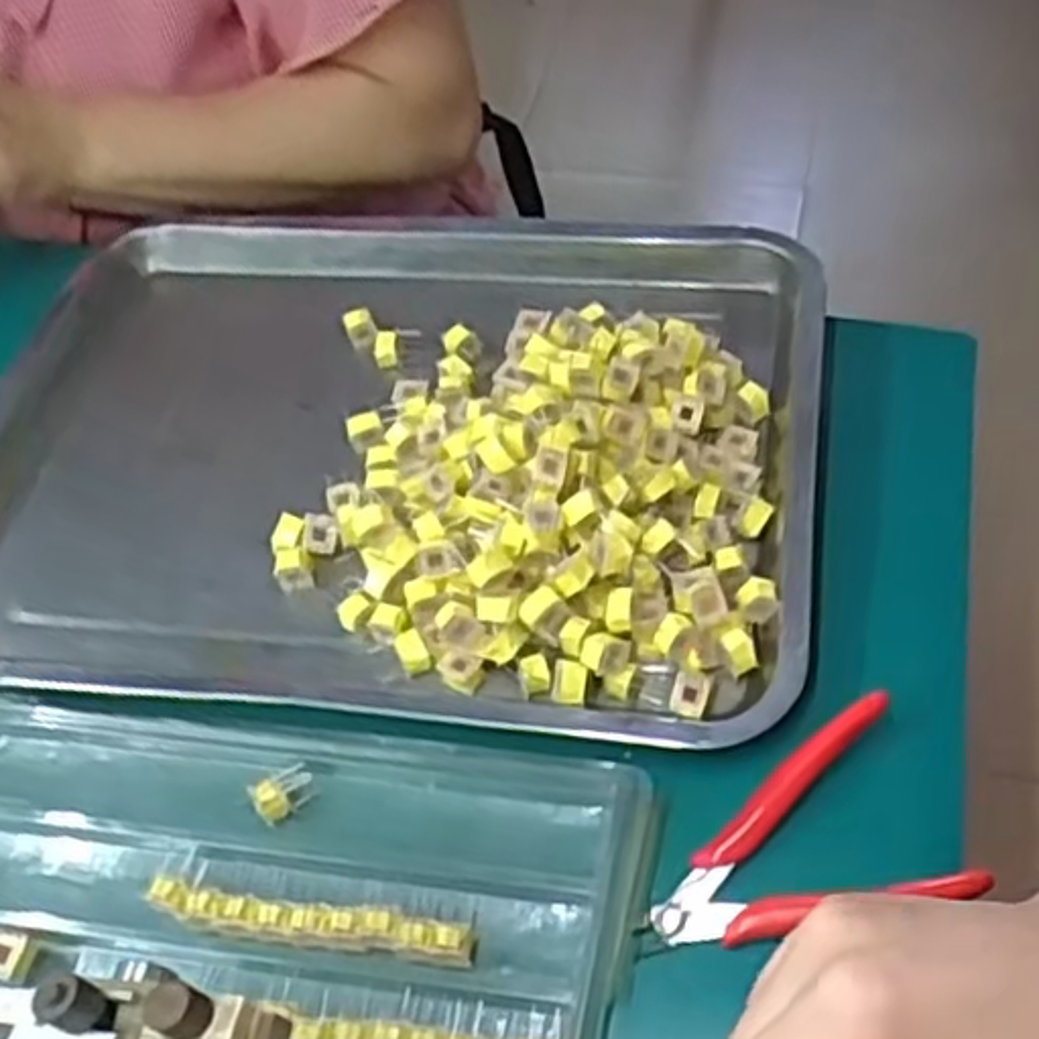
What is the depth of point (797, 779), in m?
0.417
